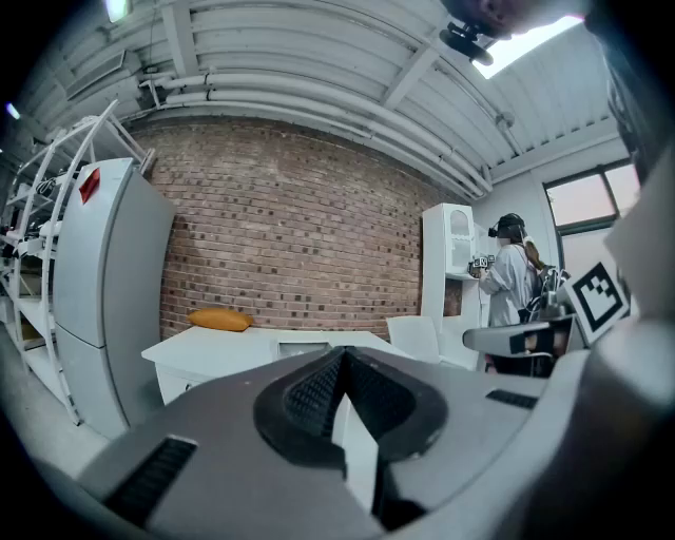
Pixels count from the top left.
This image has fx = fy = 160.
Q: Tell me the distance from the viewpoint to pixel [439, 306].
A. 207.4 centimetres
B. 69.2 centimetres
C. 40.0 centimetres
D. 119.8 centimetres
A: D
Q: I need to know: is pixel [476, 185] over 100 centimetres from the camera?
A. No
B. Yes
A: B
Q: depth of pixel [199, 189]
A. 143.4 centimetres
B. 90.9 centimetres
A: B
